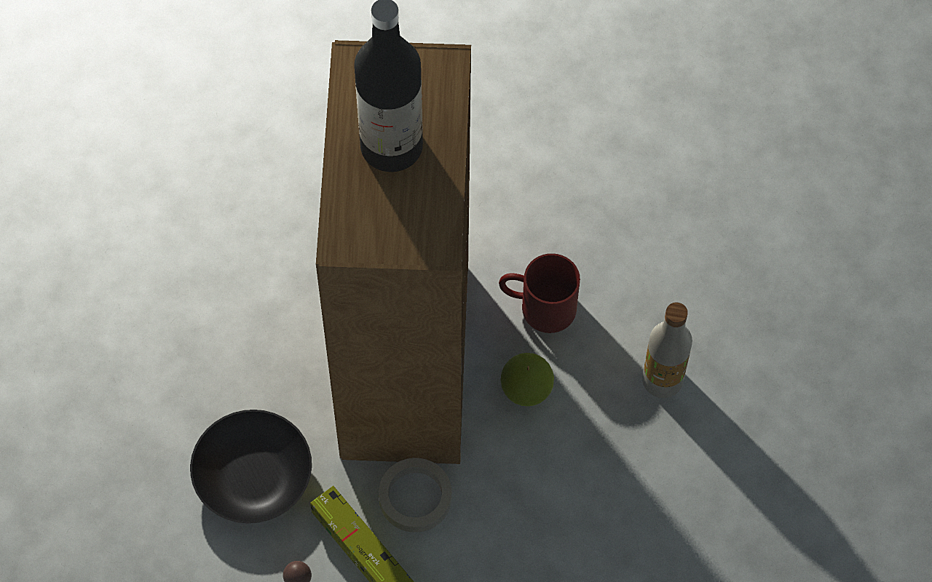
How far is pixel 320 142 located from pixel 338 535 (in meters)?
0.651

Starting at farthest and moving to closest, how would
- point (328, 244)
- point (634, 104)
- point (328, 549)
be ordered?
point (634, 104)
point (328, 549)
point (328, 244)

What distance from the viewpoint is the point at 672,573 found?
318.3 cm

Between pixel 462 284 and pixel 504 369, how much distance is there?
271mm

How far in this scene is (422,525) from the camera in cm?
318.6

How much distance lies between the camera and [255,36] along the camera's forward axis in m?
3.558

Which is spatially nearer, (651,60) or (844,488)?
(844,488)

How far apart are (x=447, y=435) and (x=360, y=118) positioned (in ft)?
2.109

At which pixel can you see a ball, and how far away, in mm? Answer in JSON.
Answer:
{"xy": [297, 572], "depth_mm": 3140}

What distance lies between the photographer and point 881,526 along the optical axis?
126.57 inches

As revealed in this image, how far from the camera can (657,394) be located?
329.1 cm

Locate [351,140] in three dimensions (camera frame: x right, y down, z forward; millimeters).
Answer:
(-139, -182, 2759)

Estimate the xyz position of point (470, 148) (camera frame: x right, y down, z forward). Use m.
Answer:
(0.007, -0.217, 3.474)

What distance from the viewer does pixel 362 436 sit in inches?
124.75

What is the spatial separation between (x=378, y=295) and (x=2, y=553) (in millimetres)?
789

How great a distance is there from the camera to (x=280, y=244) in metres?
3.402

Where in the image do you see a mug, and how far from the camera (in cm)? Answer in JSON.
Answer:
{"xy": [547, 292], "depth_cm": 336.6}

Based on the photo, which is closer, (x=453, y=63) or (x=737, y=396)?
(x=453, y=63)

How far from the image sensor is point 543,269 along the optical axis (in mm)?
3323
